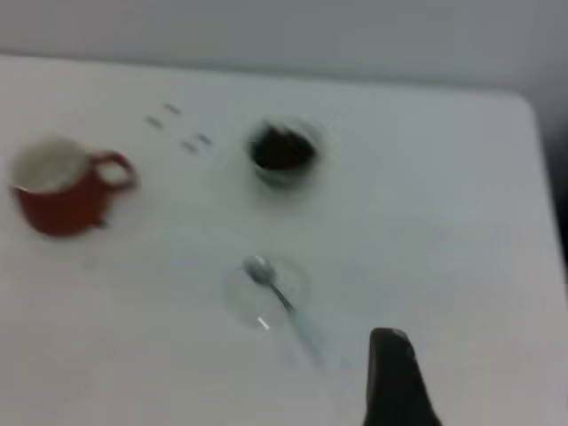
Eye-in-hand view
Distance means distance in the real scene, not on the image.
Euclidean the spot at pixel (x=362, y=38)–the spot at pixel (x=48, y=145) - 16.1 inches
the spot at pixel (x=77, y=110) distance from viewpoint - 28.6 inches
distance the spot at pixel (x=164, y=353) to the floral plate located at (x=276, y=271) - not in frame
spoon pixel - (x=271, y=285)
